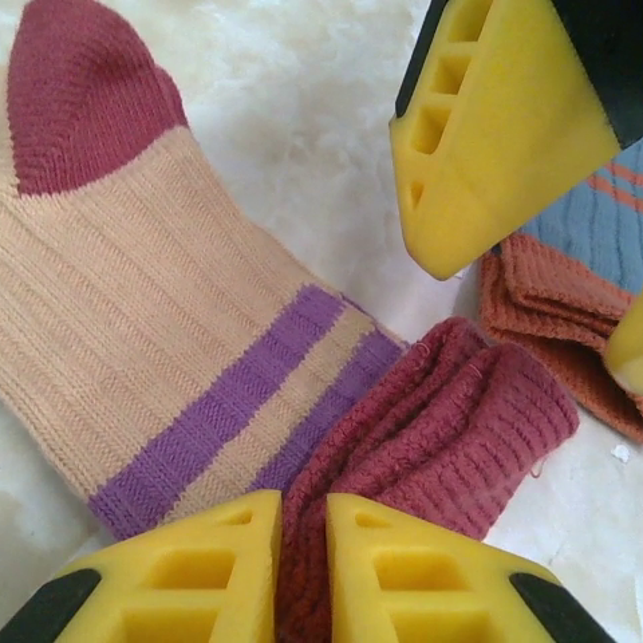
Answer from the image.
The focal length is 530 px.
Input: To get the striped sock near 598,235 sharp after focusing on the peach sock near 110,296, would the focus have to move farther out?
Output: yes
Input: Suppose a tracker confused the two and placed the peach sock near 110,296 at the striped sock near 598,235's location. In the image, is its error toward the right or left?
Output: right
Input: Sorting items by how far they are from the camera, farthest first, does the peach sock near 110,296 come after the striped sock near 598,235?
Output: yes
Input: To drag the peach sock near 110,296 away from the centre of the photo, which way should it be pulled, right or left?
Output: left
